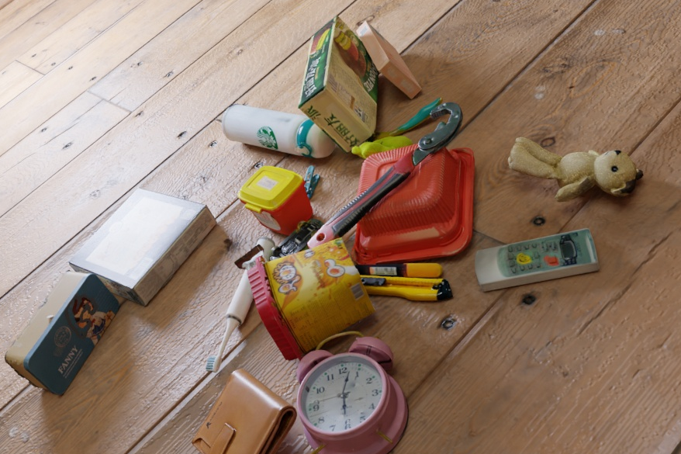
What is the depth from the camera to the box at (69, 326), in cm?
102.6
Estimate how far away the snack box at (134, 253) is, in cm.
114.1
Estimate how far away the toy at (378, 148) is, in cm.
104.6
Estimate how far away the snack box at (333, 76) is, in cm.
114.8
